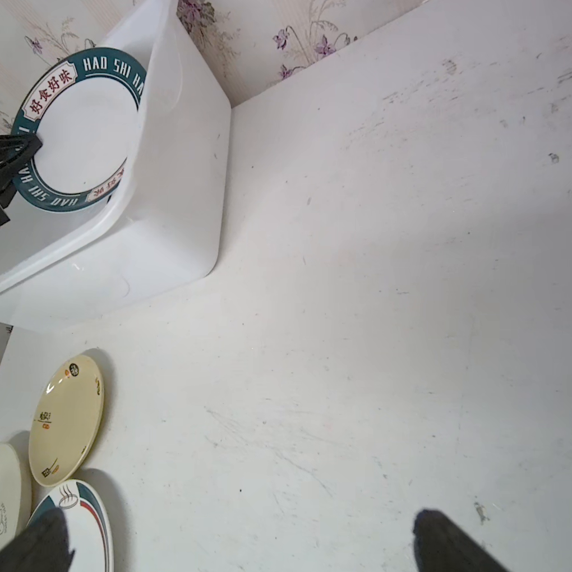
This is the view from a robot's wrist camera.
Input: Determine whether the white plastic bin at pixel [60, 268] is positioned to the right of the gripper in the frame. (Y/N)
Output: N
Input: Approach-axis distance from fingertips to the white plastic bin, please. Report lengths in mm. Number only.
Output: 307
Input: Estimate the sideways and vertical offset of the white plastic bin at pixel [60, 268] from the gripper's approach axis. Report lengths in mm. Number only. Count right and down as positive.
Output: -184, 48
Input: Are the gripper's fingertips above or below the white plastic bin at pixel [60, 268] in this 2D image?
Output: below
